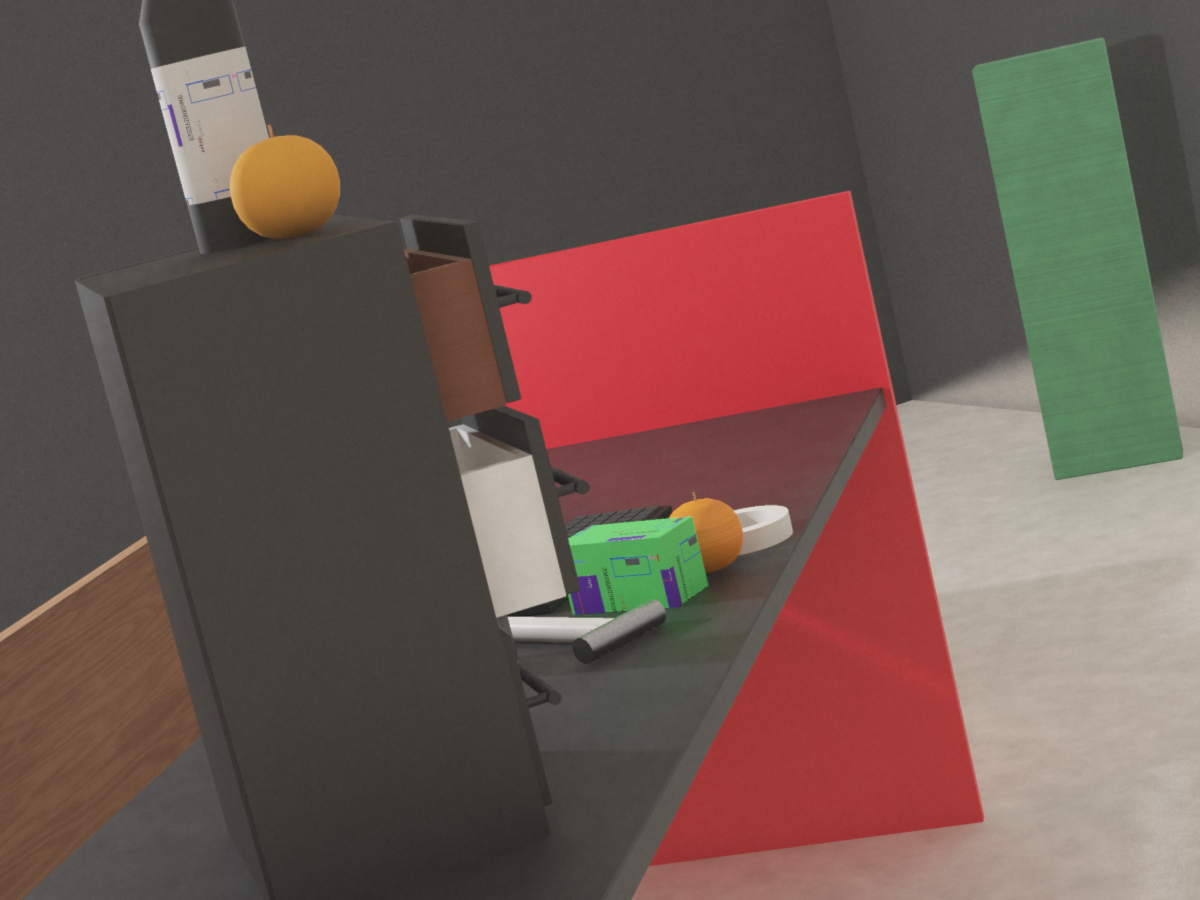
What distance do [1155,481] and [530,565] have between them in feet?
11.228

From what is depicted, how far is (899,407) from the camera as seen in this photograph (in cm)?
641.4

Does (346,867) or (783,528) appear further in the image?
(783,528)

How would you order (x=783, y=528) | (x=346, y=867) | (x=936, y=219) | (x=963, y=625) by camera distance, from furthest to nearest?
(x=936, y=219) → (x=963, y=625) → (x=783, y=528) → (x=346, y=867)

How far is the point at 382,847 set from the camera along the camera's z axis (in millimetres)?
1806

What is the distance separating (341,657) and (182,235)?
3.925m

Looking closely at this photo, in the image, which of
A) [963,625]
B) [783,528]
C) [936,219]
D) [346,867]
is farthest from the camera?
[936,219]

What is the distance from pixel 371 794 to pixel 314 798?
0.142ft

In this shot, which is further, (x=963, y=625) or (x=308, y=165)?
(x=963, y=625)

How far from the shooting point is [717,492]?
2.884 meters

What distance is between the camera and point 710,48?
612.9 cm

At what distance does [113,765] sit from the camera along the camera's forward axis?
2612 mm

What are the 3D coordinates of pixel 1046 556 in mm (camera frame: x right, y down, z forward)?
(875, 209, 4670)

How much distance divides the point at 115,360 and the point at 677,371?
1.658m

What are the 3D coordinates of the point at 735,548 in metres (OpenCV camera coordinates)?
(0.142, 0.103, 2.491)

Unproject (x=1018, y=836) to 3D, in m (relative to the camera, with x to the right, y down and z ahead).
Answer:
(0.584, 0.540, 3.328)

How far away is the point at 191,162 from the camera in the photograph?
187.2cm

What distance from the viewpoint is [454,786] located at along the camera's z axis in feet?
5.962

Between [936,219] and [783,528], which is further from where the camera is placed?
[936,219]

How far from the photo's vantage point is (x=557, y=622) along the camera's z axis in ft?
7.767

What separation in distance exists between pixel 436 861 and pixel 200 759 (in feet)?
1.713

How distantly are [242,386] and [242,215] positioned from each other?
15.8 cm

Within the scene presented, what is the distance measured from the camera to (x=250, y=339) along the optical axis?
1.732m
